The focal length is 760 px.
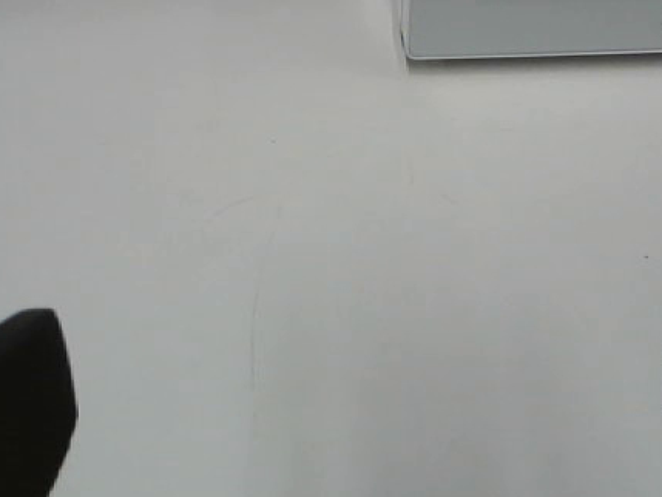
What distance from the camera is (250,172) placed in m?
0.482

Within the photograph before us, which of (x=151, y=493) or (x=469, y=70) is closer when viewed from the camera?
(x=151, y=493)

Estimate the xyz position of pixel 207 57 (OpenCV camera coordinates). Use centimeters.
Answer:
(-9.0, -13.9, 55.1)

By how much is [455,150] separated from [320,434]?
205mm

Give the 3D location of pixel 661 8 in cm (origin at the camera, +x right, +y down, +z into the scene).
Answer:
(21.8, -15.8, 48.4)

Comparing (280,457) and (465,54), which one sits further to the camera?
(465,54)

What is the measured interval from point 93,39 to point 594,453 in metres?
0.442

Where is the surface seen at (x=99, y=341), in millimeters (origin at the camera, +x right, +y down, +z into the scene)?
(-121, 48, 415)

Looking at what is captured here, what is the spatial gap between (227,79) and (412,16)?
139mm

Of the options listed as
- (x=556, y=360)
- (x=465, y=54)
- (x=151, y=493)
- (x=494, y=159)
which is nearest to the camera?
(x=151, y=493)

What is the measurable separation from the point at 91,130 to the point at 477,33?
0.265 meters

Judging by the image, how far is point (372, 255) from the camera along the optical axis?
1.440 feet

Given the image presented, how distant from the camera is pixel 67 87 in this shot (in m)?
0.537

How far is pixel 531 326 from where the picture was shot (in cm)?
40.7

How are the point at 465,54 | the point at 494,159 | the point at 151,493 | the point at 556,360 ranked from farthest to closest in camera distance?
1. the point at 465,54
2. the point at 494,159
3. the point at 556,360
4. the point at 151,493

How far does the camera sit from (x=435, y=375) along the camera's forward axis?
39.3 centimetres

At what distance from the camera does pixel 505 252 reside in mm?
436

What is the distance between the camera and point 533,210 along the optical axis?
1.486 feet

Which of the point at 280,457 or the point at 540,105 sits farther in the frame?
the point at 540,105

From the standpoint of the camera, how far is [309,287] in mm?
428

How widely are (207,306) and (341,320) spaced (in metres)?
0.074

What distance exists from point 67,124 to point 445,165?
0.827 feet

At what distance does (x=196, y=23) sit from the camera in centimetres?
57.5
